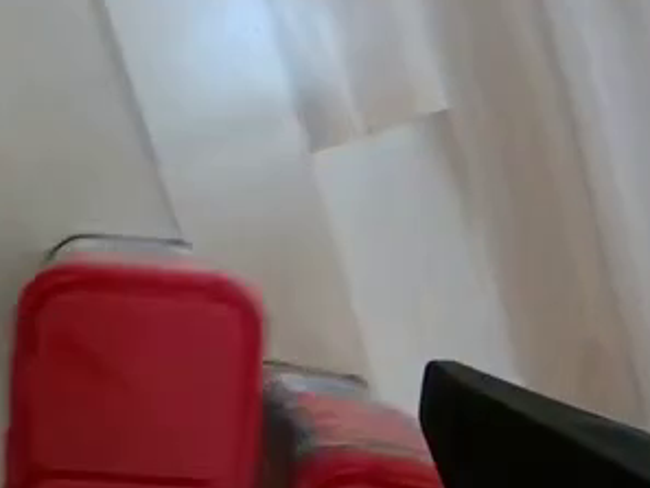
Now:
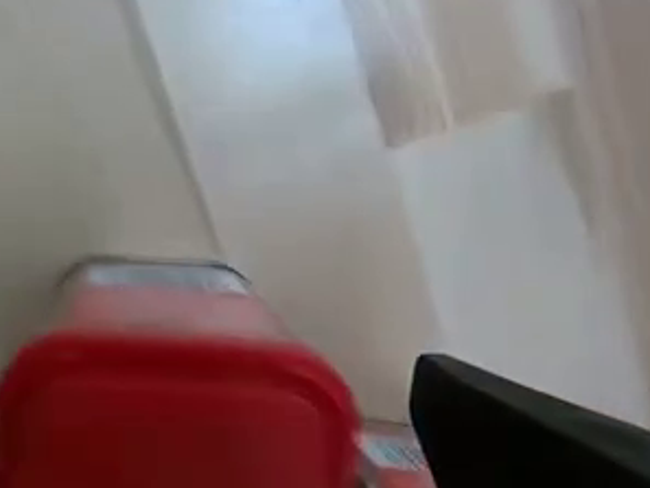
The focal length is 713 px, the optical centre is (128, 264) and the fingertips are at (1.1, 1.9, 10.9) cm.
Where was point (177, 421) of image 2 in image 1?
[143, 324]
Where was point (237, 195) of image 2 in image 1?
[193, 188]
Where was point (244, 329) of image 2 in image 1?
[188, 272]
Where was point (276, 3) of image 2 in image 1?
[224, 35]
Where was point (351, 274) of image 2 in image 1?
[284, 255]
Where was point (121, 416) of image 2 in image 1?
[103, 322]
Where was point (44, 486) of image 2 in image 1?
[50, 373]
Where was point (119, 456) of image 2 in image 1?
[102, 349]
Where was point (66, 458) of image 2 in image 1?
[65, 351]
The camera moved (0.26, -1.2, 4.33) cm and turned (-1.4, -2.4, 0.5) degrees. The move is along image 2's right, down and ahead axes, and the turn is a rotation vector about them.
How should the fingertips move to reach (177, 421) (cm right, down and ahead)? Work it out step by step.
In image 1: (143, 324)
Lens distortion: small
Corrected for the turn = (143, 324) rotated by (1.4, 2.4, -0.5) degrees = (173, 306)
Disparity in y = 306 - 421 = -115 px
Pixels from centre = 306 - 264 = 42 px
Depth = (focal length * move down - pixels from centre * move ahead) / disparity = (713 * (-1.2) - 42 * 4.33) / (-115) = (-855.6 - 181.86) / (-115) = -1037.46 / (-115) = 9.0 cm
Right of the camera = (x - centre x) * depth / focal length = (177 - 128) * 9.0 / 713 = 0.6 cm
Down from the camera = (y - centre y) * depth / focal length = (421 - 264) * 9.0 / 713 = 2.0 cm
From the fingertips = (right, down, depth) - fingertips = (0.6, 2.0, 9.0) - (1.1, 1.9, 10.9) = (-0.5, 0.1, -1.9) cm
Between the fingers? yes
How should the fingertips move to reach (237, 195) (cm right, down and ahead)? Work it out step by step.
In image 1: (193, 188)
Lens distortion: small
Corrected for the turn = (193, 188) rotated by (1.4, 2.4, -0.5) degrees = (223, 169)
Disparity in y = 169 - 195 = -26 px
Pixels from centre = 169 - 264 = -95 px
Depth = (focal length * move down - pixels from centre * move ahead) / disparity = (713 * (-1.2) - (-95) * 4.33) / (-26) = (-855.6 - (-411.35)) / (-26) = -444.25 / (-26) = 17.1 cm
Right of the camera = (x - centre x) * depth / focal length = (237 - 128) * 17.1 / 713 = 2.6 cm
Down from the camera = (y - centre y) * depth / focal length = (195 - 264) * 17.1 / 713 = -1.7 cm
From the fingertips = (right, down, depth) - fingertips = (2.6, -1.7, 17.1) - (1.1, 1.9, 10.9) = (1.5, -3.6, 6.2) cm
Between the fingers? no
